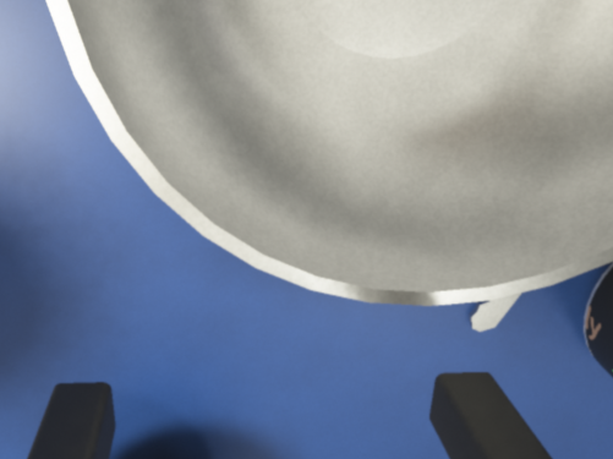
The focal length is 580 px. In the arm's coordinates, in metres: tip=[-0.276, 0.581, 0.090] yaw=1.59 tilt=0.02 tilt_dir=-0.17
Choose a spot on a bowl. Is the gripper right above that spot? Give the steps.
Bowl: pixel (378, 85)
Going straight down, the gripper lands at: (251, 253)
Error right in the image ≈ 0.029 m
Error up in the image ≈ 0.045 m
Image right, in the arm's axes = (cos(yaw), sin(yaw)) = (cos(1.59), sin(1.59)) = (-0.019, 1.000)
Image up, in the arm's axes = (-sin(yaw), cos(yaw)) = (-1.000, -0.019)
Move = error right × image right + error up × image up = 0.029 × (-0.019, 1.000) + 0.045 × (-1.000, -0.019) = (-0.046, 0.028) m
Target = tip + move = (-0.276, 0.581) + (-0.046, 0.028) = (-0.322, 0.609) m
Length of the move = √((-0.046)² + 0.028²) = 0.054 m
Lined up (within 0.02 m)? 0.054 ≥ 0.02, so no
